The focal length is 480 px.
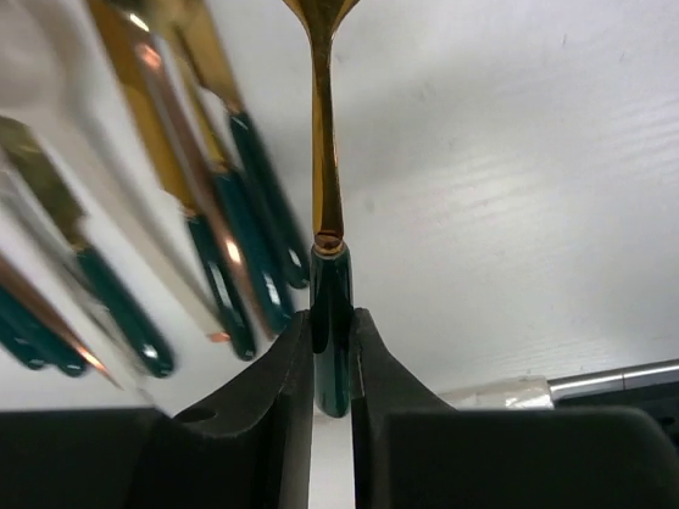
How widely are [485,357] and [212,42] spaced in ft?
0.618

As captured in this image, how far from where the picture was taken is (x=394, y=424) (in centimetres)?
3.6

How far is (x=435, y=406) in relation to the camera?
0.077 meters

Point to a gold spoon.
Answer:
(322, 108)

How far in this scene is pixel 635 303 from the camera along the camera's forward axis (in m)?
0.213

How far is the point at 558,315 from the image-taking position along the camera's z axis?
22.2 centimetres

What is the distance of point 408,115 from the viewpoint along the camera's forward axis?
0.616 ft

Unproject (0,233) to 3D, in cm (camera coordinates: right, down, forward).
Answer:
(-17.0, -1.1, 24.4)

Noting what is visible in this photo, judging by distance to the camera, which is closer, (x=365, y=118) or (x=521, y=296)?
(x=365, y=118)

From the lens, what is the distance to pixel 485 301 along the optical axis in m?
0.224

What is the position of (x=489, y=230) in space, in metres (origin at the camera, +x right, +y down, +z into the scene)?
(0.065, -0.010, 0.206)

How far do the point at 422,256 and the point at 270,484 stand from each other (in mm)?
162

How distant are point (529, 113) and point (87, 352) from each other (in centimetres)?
25.6

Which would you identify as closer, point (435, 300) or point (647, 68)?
point (647, 68)

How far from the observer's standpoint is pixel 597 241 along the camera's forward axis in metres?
0.202

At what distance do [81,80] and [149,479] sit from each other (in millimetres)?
207

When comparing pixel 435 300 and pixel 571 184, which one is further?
pixel 435 300

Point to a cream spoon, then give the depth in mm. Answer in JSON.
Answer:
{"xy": [15, 54], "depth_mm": 190}

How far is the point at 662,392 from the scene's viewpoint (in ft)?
0.774
